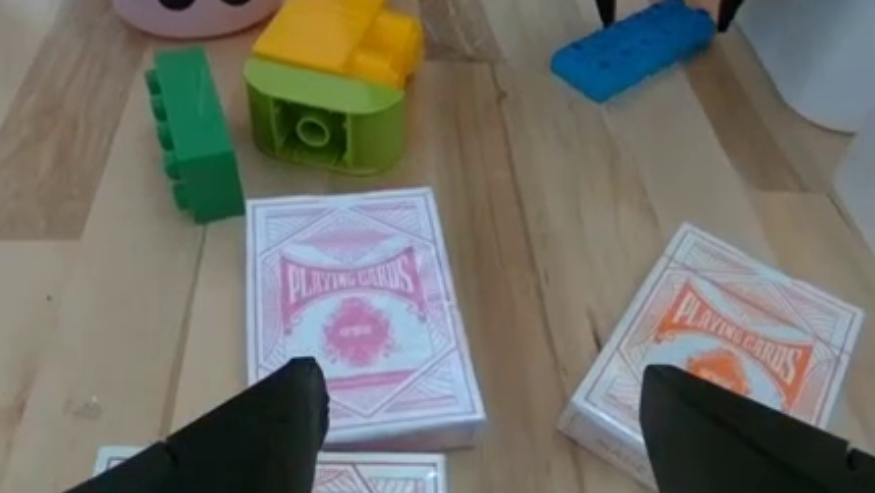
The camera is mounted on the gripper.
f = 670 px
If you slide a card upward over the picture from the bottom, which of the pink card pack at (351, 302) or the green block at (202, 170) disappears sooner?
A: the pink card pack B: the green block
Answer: A: the pink card pack
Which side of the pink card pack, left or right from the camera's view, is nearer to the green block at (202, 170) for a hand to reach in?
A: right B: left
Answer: B: left
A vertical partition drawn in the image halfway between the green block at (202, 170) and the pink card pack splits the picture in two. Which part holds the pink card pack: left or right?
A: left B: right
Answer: B: right
